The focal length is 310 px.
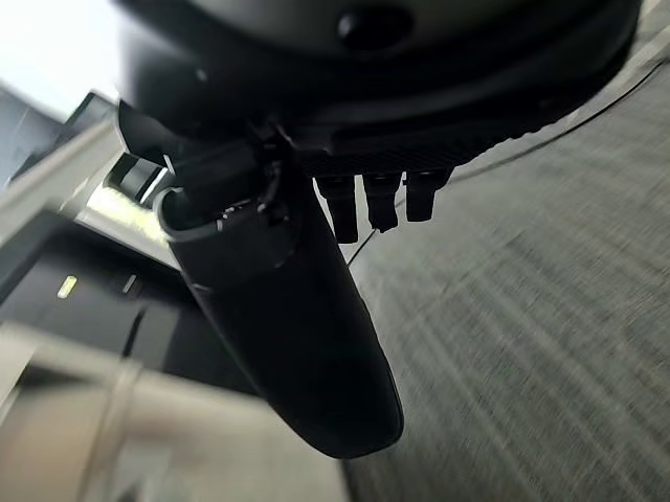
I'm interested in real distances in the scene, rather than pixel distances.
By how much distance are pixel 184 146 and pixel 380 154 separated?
4.0 centimetres

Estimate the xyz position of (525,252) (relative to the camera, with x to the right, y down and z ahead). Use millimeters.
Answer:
(414, -18, 681)

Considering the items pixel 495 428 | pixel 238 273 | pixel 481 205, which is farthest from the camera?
pixel 481 205

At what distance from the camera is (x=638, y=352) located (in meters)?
0.47

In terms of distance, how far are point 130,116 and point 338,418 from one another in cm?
10.6

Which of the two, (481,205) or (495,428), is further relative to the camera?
(481,205)

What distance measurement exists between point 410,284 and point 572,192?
16.25 inches

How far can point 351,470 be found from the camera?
70.5cm

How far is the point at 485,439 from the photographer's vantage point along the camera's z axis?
21.86 inches

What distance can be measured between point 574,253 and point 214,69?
2.435 ft

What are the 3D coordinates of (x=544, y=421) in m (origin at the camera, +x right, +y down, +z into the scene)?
(0.343, 0.263, 0.510)

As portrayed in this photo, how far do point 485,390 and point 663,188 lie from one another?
19.14 inches

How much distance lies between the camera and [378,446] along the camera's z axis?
0.12 meters

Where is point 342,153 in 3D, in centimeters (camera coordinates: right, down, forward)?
(0.2, -2.1, 6.0)

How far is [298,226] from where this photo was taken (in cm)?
7.6

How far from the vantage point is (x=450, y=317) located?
2.392ft

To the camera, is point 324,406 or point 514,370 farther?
point 514,370

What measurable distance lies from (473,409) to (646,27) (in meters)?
0.98

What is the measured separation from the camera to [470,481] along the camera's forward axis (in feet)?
1.77

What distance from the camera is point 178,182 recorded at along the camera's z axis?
6.9 cm

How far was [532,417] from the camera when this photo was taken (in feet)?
1.72

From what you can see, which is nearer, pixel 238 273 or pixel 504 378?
pixel 238 273

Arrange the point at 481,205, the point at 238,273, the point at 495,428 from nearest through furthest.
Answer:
the point at 238,273 → the point at 495,428 → the point at 481,205
